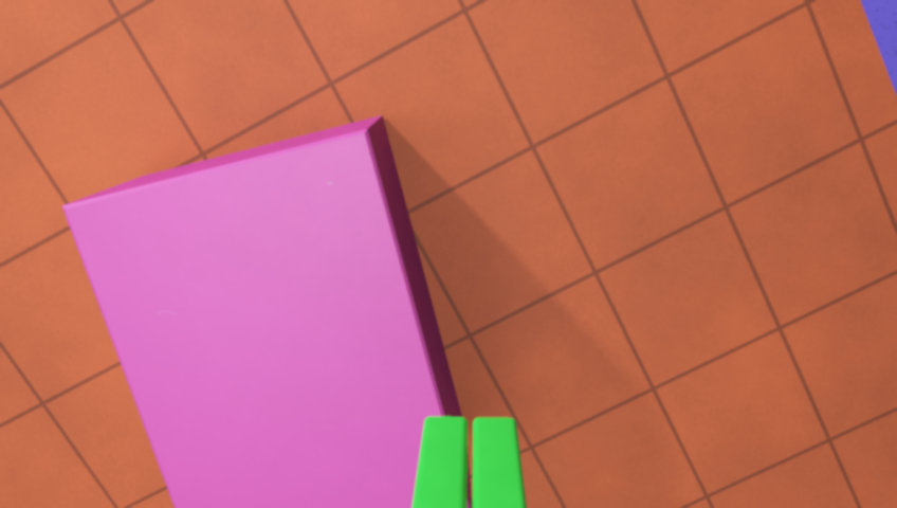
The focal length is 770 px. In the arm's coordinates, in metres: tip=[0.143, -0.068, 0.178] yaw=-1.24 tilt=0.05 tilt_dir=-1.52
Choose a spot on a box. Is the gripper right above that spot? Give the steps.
Box: pixel (273, 322)
Going straight down, the gripper lands at: (455, 281)
Error right in the image: about -0.045 m
Error up in the image: about 0.004 m
Image right, in the arm's axes = (cos(yaw), sin(yaw)) = (cos(-1.24), sin(-1.24)) = (0.325, -0.946)
Image up, in the arm's axes = (-sin(yaw), cos(yaw)) = (0.946, 0.325)
Move = error right * image right + error up * image up = -0.045 * (0.325, -0.946) + 0.004 * (0.946, 0.325) = (-0.011, 0.044) m
Target = tip + move = (0.143, -0.068) + (-0.011, 0.044) = (0.132, -0.024) m
Length of the move = sqrt((-0.011)^2 + 0.044^2) = 0.045 m
Lined up (within 0.02 m)? 0.045 >= 0.02, so no
